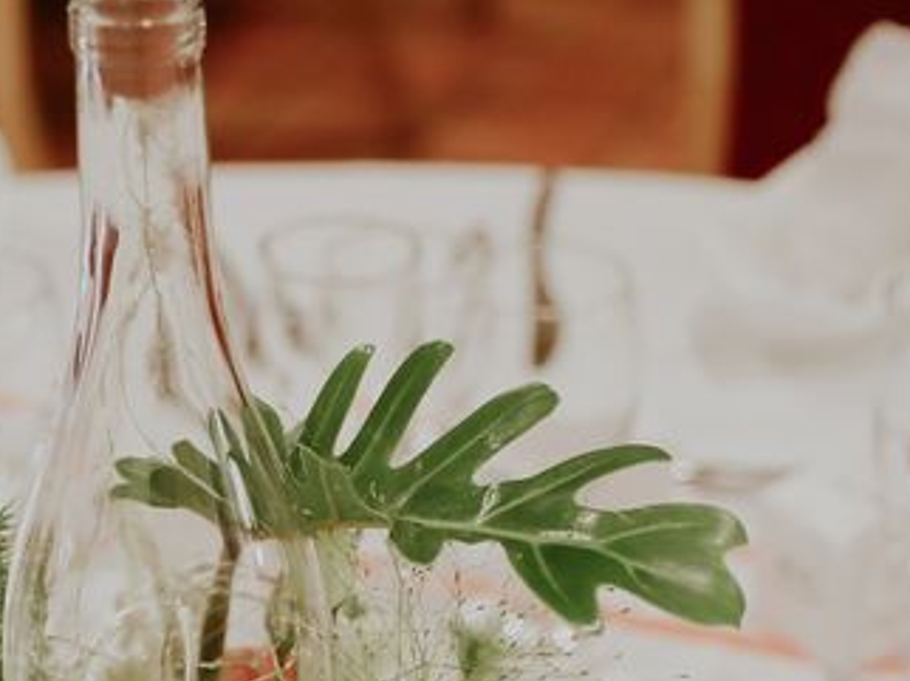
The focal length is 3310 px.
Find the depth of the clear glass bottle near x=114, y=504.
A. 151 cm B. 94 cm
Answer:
B. 94 cm
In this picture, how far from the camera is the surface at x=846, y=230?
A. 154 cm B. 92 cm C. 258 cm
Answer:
A. 154 cm
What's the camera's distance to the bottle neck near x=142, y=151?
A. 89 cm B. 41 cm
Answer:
A. 89 cm
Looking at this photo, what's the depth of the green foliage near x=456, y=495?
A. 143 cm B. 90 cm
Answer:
B. 90 cm
